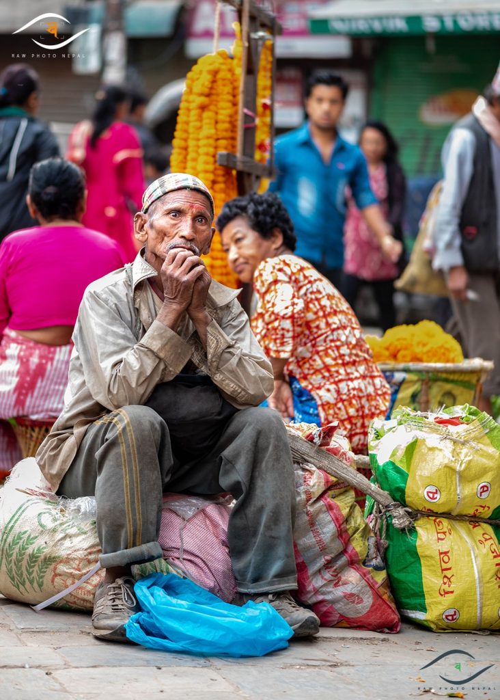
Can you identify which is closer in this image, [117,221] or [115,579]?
[115,579]

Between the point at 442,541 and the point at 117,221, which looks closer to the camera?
the point at 442,541

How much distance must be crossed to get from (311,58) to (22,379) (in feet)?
59.8

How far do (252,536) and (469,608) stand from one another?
2.81 ft

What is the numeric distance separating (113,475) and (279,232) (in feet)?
9.34

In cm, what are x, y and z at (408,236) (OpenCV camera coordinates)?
(192, -138, 2388)

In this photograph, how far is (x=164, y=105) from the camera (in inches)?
1071

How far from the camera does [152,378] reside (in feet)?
20.1

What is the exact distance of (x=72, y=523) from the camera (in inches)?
258

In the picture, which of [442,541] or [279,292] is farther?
[279,292]

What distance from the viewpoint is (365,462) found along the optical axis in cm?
756

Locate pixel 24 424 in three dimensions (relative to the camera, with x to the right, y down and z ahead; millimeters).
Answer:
(-1034, 343, 9034)

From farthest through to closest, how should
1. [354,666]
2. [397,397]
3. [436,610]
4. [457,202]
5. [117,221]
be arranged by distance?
[117,221]
[457,202]
[397,397]
[436,610]
[354,666]

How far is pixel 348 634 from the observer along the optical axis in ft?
20.9

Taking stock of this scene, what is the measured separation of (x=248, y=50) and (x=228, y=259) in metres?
1.54

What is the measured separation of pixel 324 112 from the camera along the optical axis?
41.9 feet

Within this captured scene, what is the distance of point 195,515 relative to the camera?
21.7 feet

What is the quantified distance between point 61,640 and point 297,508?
1183 millimetres

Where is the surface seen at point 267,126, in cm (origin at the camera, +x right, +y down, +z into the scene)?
(9, -119, 1052)

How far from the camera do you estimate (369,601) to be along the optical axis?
6.52 metres

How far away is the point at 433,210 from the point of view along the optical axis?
1310 cm

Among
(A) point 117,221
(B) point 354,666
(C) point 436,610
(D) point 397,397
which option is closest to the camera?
(B) point 354,666

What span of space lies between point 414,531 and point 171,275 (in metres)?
1.33
